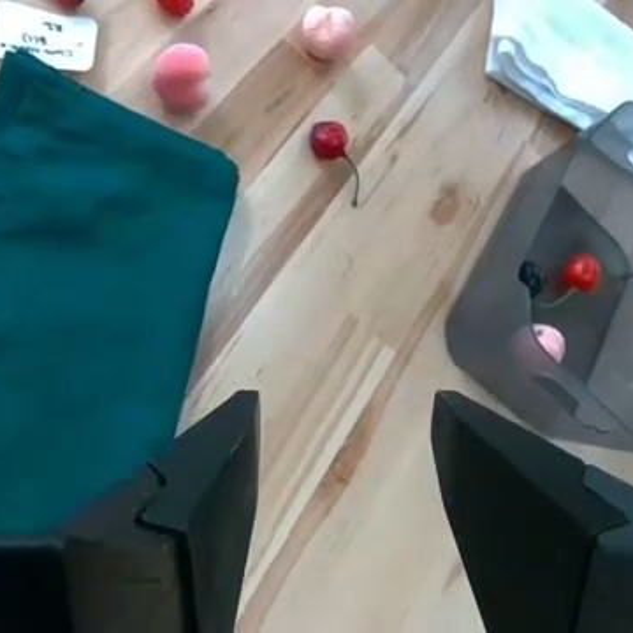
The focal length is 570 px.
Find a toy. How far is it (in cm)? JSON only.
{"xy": [181, 72], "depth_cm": 29.9}
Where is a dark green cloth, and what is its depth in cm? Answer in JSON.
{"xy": [29, 414], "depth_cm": 25.3}
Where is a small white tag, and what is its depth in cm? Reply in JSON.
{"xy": [57, 36], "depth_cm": 29.8}
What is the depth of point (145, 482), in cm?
6.9
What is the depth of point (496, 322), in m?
0.326
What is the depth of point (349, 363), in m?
0.338
